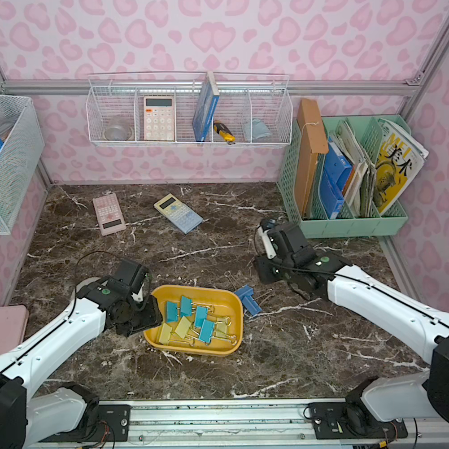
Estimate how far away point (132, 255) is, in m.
1.037
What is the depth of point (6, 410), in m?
0.398
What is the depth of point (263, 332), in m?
0.883
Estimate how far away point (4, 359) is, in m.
0.449
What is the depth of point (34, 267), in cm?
101.4
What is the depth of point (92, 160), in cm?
120.5
